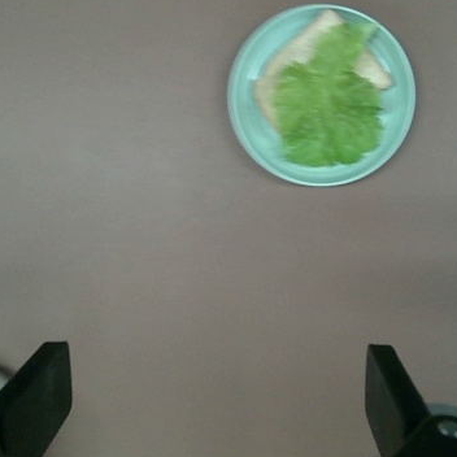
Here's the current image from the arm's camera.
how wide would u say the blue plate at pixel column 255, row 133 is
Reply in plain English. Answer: 20.3 cm wide.
